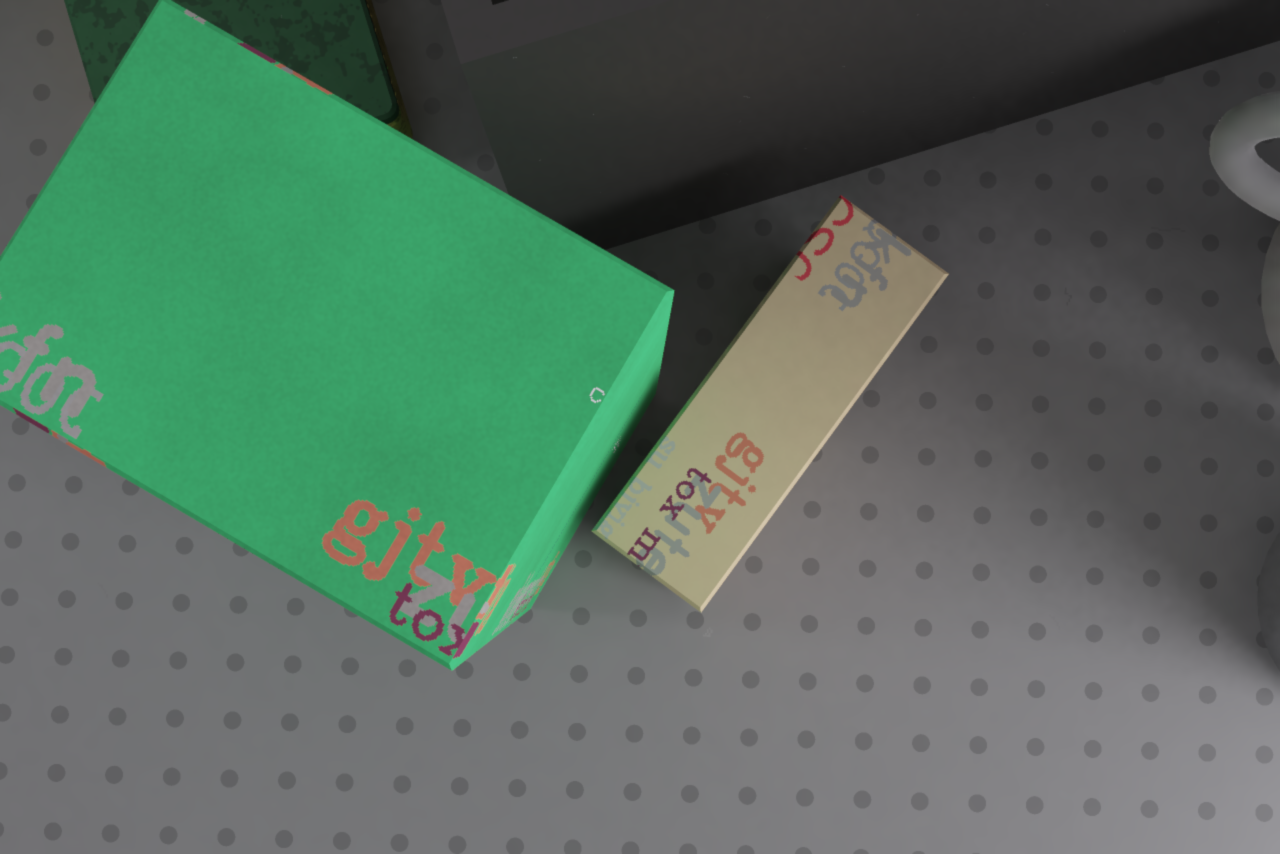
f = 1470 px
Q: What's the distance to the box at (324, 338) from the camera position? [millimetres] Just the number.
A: 213
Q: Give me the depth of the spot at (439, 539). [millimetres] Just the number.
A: 211
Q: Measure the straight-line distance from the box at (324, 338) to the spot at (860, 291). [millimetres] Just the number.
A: 136
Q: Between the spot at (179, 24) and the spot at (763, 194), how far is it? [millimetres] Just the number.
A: 187
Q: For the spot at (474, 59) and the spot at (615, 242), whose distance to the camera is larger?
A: spot at (615, 242)
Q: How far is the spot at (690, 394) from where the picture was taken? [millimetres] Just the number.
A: 380
